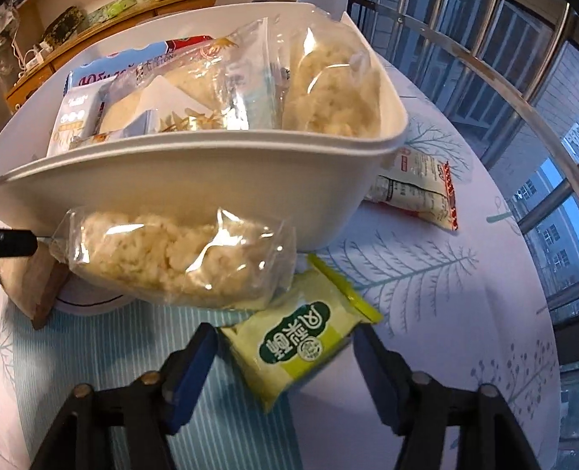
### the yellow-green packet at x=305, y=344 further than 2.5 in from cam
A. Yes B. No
A

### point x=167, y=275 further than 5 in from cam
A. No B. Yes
A

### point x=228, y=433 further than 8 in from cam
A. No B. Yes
A

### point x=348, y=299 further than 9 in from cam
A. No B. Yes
A

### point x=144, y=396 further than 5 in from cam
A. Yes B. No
B

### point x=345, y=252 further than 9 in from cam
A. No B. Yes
A

